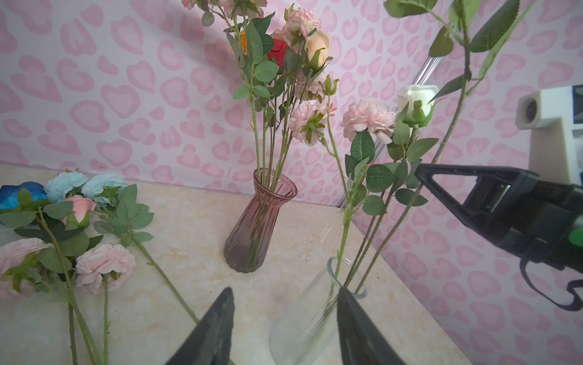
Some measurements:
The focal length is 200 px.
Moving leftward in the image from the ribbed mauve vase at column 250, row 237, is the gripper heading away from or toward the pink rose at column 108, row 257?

toward

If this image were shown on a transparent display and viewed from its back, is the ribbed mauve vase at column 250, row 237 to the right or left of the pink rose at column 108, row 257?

left

